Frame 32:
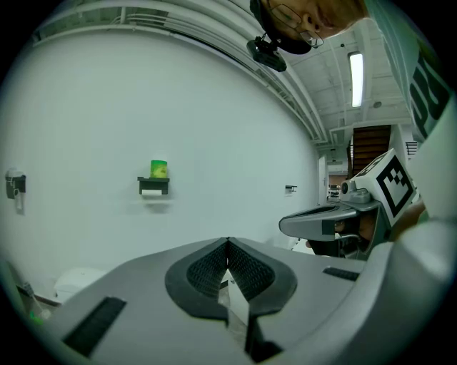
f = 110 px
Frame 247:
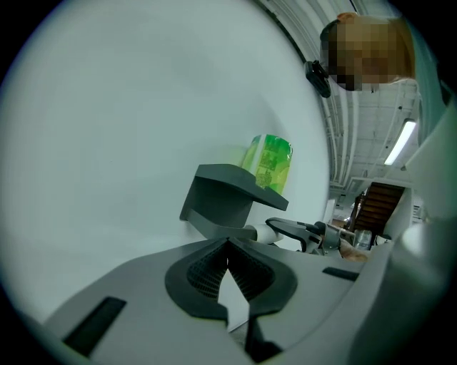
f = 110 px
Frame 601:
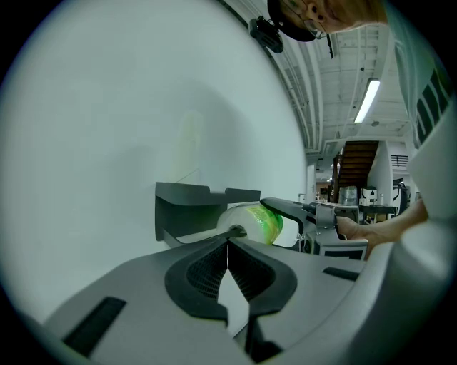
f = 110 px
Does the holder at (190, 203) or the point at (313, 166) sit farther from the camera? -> the point at (313, 166)
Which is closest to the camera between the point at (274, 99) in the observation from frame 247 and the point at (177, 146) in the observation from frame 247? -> the point at (177, 146) in the observation from frame 247
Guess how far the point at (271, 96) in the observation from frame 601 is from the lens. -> 57.8 centimeters
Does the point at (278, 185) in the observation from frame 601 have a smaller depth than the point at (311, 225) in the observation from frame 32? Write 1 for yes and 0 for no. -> 0
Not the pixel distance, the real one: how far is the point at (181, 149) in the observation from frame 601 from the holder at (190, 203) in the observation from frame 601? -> 12.2 centimeters
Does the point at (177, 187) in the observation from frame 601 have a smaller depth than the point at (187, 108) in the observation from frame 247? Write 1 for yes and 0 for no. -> 1
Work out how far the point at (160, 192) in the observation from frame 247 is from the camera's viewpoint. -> 14.1 centimeters
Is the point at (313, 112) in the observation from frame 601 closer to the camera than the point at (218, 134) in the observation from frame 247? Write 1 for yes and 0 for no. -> 0
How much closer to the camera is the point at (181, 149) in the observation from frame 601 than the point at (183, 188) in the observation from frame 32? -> 49.3 centimeters
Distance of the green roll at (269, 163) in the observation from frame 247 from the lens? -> 16.6 centimeters
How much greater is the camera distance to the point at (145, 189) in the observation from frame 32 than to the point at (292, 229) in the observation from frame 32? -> 41.8 centimeters
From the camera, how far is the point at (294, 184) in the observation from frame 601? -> 108.3 centimeters
